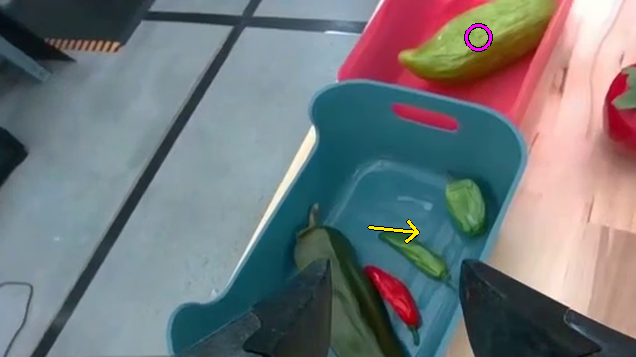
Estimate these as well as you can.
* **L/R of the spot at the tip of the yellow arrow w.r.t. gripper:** Right.
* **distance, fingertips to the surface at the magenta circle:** 9.7 inches.
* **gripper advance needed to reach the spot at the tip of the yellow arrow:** 6.5 inches.
